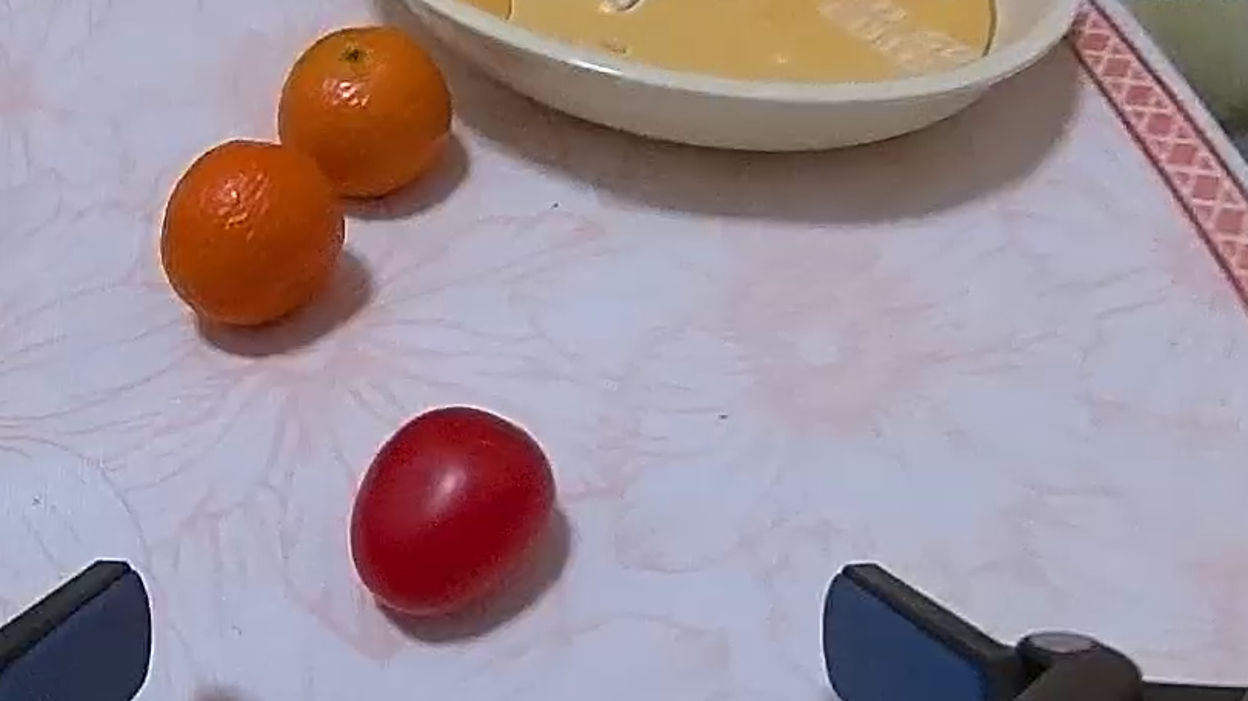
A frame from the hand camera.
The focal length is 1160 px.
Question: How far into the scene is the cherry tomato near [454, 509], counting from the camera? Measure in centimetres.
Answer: 17.6 centimetres

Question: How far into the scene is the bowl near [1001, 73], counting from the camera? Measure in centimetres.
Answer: 22.9 centimetres

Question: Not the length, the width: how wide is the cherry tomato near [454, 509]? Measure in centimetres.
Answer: 3.1 centimetres

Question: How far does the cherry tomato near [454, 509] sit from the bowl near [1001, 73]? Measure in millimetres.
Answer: 153 millimetres

